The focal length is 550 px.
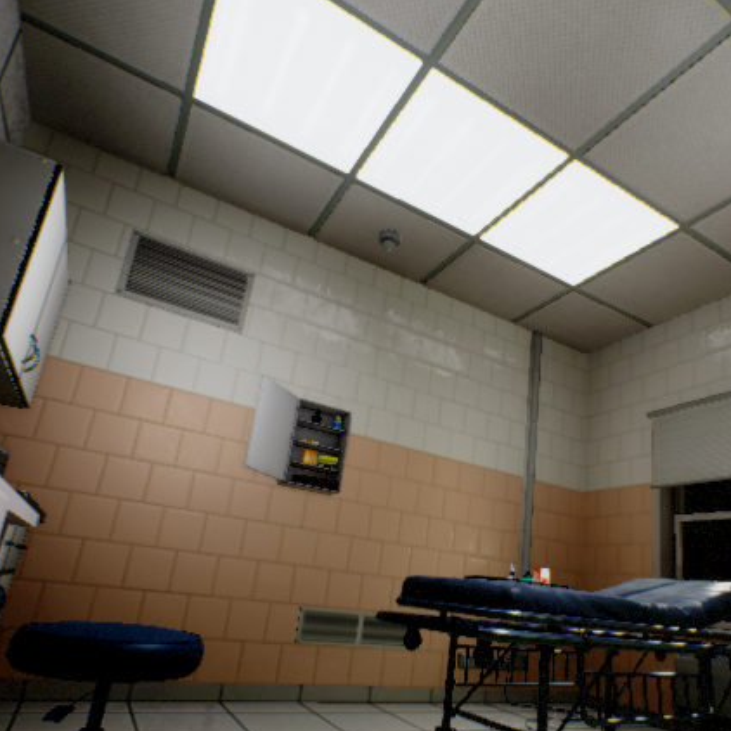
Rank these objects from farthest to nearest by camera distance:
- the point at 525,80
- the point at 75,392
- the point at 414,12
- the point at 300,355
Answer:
the point at 300,355 → the point at 75,392 → the point at 525,80 → the point at 414,12

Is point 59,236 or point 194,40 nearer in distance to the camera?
point 59,236

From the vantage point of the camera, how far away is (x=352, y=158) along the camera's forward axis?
3.67 meters

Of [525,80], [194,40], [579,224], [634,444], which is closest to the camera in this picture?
[525,80]

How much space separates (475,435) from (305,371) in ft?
5.09

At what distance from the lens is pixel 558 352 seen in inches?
211

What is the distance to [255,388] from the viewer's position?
3966mm

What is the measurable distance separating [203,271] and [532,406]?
2.95 meters

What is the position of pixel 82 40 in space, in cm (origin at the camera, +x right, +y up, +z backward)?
(-143, 164, -329)

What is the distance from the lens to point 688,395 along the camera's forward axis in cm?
428

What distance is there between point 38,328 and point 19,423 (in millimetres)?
699

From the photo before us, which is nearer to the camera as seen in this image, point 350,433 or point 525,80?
point 525,80

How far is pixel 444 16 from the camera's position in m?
2.75

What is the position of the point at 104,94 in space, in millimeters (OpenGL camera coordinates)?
(-1457, 1511, -3598)

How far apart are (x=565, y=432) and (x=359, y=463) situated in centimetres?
220

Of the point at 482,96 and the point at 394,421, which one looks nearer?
the point at 482,96

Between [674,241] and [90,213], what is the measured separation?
3.87 meters

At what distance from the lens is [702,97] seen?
9.26ft

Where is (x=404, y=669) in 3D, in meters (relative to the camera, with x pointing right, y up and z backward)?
(0.28, -2.21, -3.76)

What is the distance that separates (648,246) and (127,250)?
140 inches

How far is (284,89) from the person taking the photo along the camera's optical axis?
10.8 ft

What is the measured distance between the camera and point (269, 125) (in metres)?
3.56

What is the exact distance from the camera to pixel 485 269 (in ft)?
14.7
